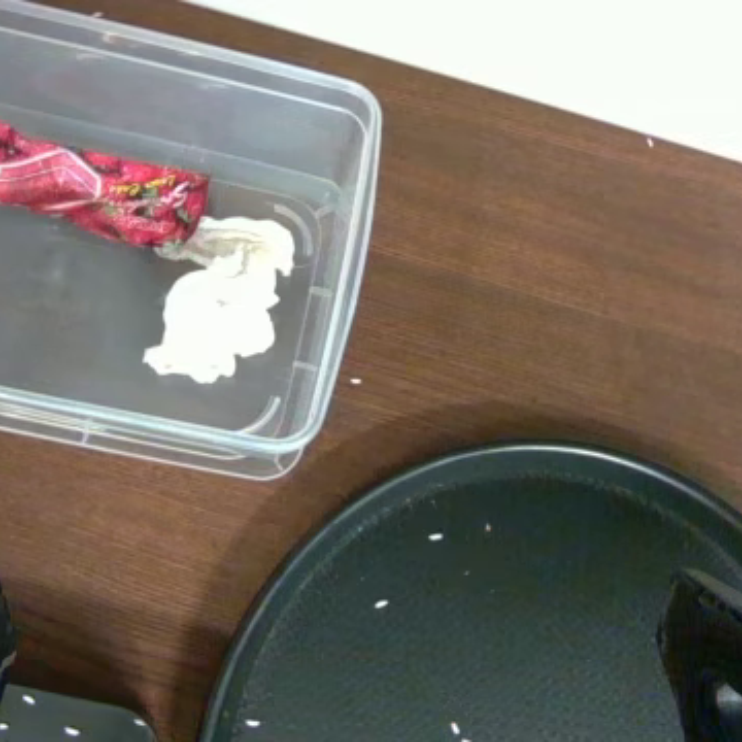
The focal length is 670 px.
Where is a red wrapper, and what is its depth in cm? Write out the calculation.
Pixel: (137, 203)
Edge pixels: (77, 225), (96, 153)
Size in pixels = sqrt((96 - 77)^2 + (225 - 153)^2) = 74 px
Real size: about 4.4 cm
Depth = focal length * real size / size in pixels = 670 * 4.4 / 74 = 39.8 cm
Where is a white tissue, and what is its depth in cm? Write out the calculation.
Pixel: (242, 248)
Edge pixels: (210, 381), (229, 219)
Size in pixels = sqrt((229 - 210)^2 + (381 - 219)^2) = 163 px
Real size: about 9.3 cm
Depth = focal length * real size / size in pixels = 670 * 9.3 / 163 = 38.2 cm
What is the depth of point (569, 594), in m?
0.370
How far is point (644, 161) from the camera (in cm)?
46.9
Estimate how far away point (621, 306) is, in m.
0.432
